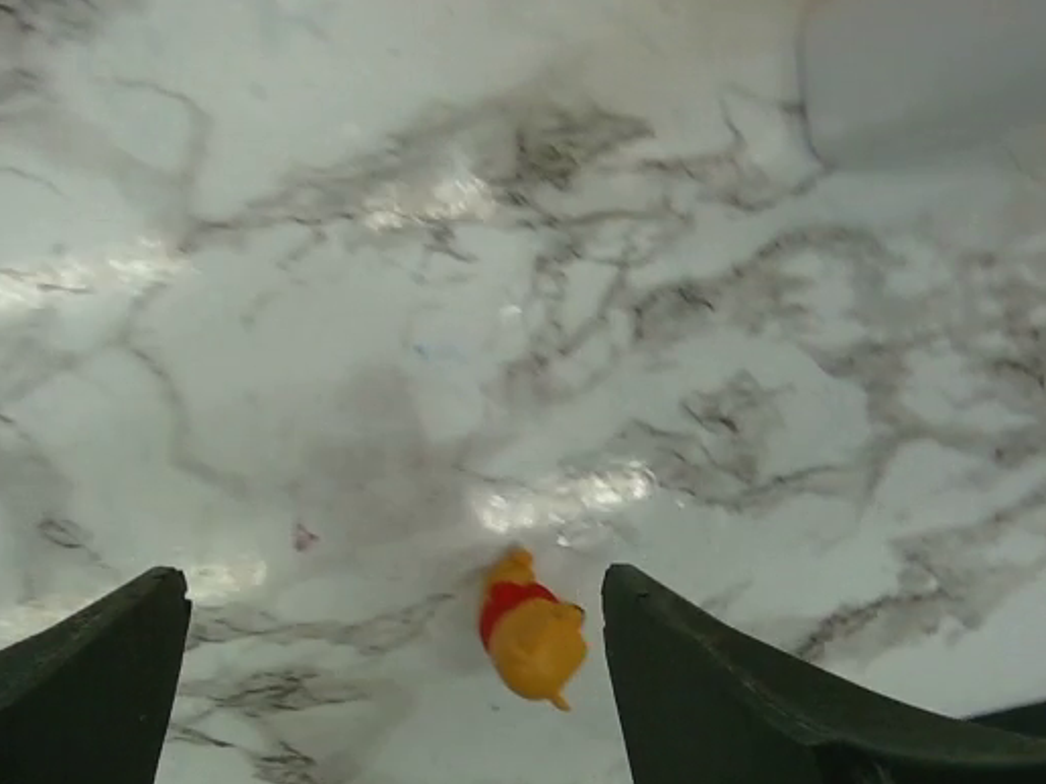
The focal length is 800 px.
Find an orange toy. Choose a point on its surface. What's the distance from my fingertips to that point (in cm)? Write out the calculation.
Where the fingertips would meet: at (391, 589), depth ≈ 14.9 cm
Orange toy: at (535, 634), depth ≈ 20.5 cm
Forward = object depth - fingertip depth = 20.5 - 14.9 = 5.6 cm
Right of the fingertips ≈ 3.5 cm
Down from the fingertips ≈ 1.9 cm
Total distance = √(forward² + right² + down²) = √(5.6² + 3.5² + 1.9²) = 6.9 cm
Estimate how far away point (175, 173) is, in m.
0.21
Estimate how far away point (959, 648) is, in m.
0.27
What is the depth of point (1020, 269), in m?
0.25
